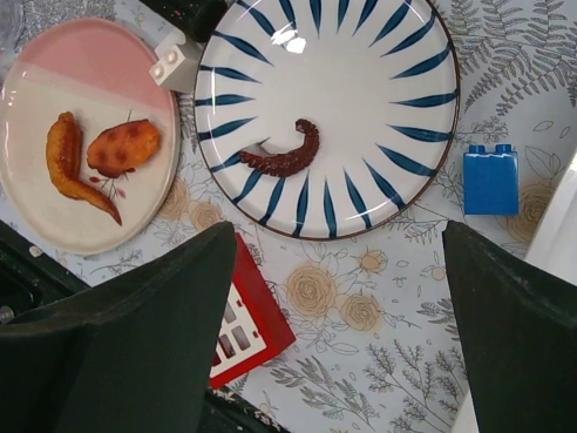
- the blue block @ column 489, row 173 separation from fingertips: 157 millimetres
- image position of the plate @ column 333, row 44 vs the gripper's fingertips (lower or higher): higher
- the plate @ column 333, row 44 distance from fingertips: 219 millimetres
